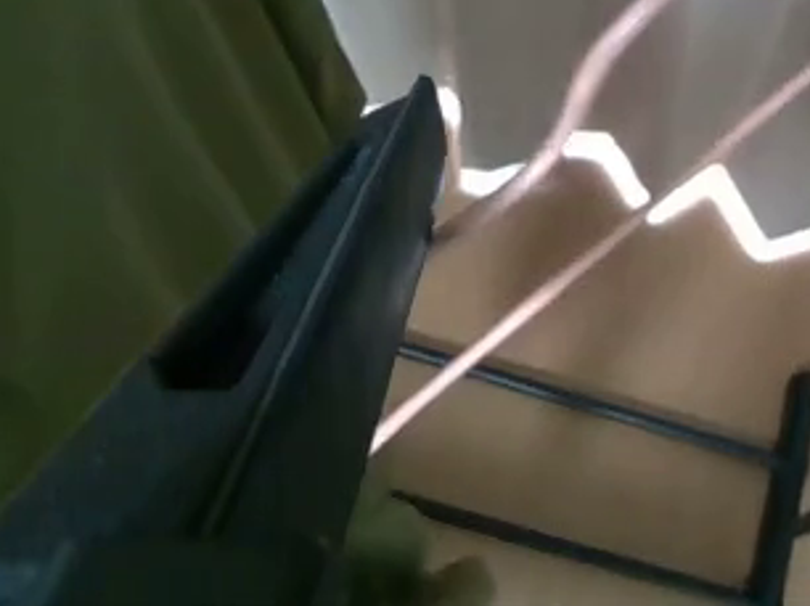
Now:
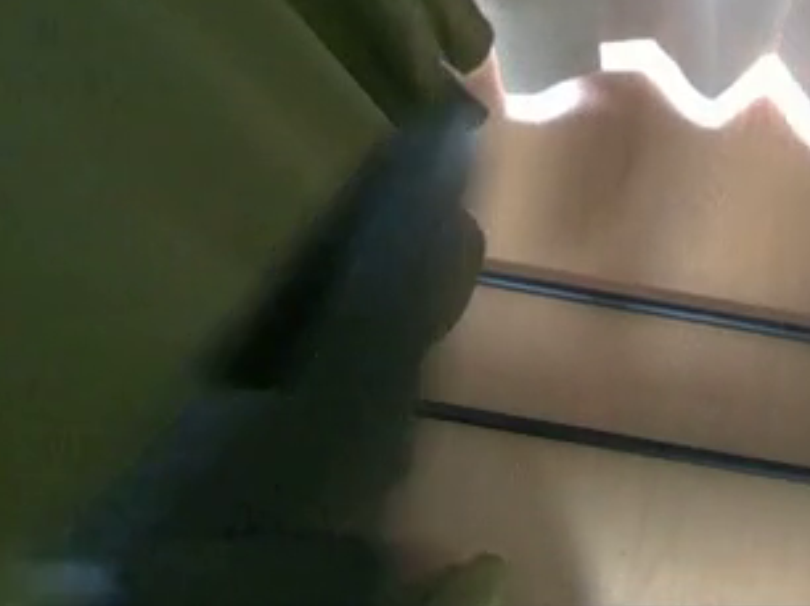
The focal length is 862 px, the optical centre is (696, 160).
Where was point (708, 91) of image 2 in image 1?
[656, 190]
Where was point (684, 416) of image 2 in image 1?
[595, 516]
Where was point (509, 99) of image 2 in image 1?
[465, 172]
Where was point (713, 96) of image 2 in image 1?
[661, 195]
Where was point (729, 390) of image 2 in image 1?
[643, 494]
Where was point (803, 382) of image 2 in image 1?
[716, 493]
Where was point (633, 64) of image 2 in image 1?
[589, 153]
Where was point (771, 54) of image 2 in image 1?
[718, 164]
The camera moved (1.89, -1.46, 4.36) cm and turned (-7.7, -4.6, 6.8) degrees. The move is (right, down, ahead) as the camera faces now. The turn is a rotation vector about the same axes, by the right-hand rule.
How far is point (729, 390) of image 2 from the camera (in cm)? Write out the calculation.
In image 1: (643, 494)
Lens distortion: small
Without the rotation = (643, 494) rotated by (7.7, 4.6, -6.8) degrees = (745, 367)
Disparity in y = 367 − 390 = -23 px
Pixels from centre = 367 − 160 = 207 px
Depth = (focal length × move down − pixels from centre × move ahead) / disparity = (862 × (-1.46) − 207 × 4.36) / (-23) = (-1258.52 − 902.52) / (-23) = -2161.04 / (-23) = 94.0 cm
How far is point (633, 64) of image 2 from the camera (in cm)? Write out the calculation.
In image 1: (589, 153)
Lens distortion: small
Without the rotation = (589, 153) rotated by (7.7, 4.6, -6.8) degrees = (651, 46)
Disparity in x = 651 − 633 = 18 px
Pixels from centre = 651 − 696 = -45 px
Depth = (focal length × move right − pixels from centre × move ahead) / disparity = (862 × 1.89 − (-45) × 4.36) / 18 = (1629.18 − (-196.2)) / 18 = 1825.38 / 18 = 101.4 cm
